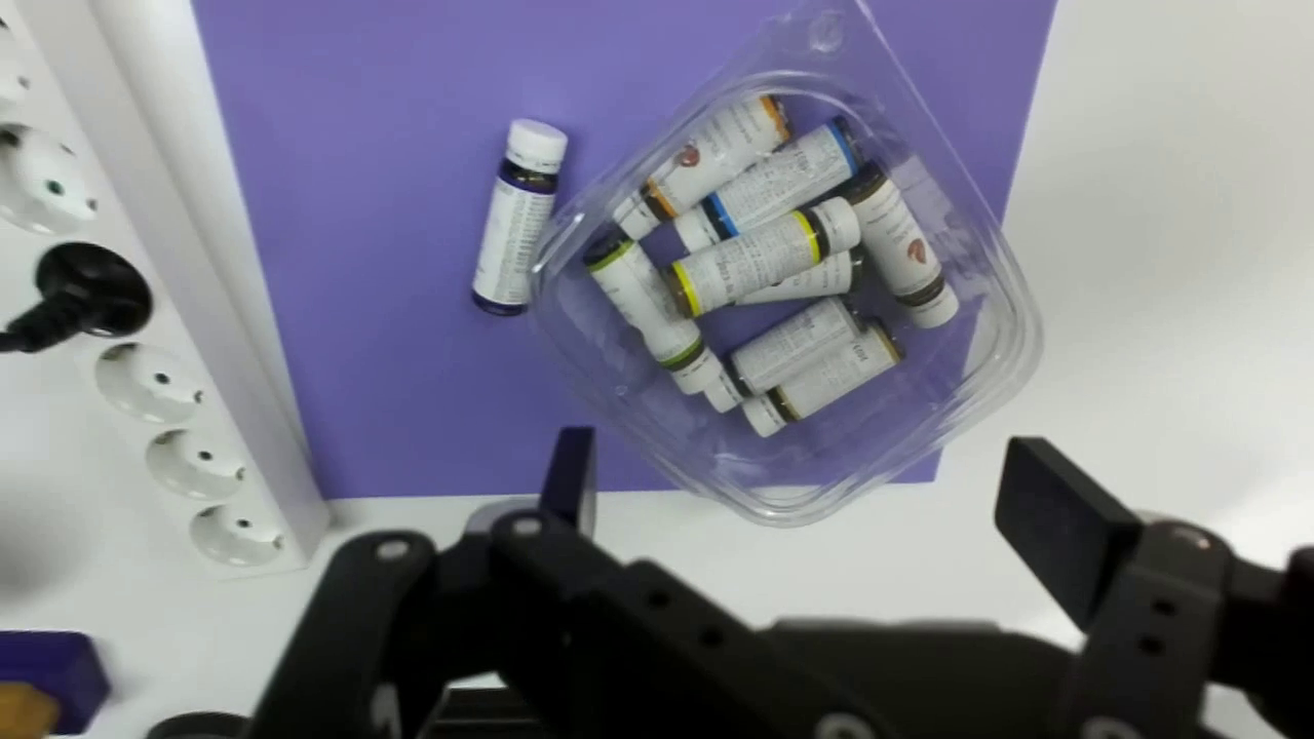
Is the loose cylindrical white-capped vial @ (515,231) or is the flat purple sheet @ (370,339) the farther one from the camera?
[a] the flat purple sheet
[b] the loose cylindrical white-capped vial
[a]

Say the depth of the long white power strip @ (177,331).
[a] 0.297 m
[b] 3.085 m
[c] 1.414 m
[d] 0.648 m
[a]

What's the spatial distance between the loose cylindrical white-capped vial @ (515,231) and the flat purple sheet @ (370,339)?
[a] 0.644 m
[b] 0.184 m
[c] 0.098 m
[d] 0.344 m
[c]

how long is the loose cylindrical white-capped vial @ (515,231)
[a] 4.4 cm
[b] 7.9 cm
[b]

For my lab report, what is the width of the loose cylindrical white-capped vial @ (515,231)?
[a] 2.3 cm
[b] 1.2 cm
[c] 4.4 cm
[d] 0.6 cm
[a]

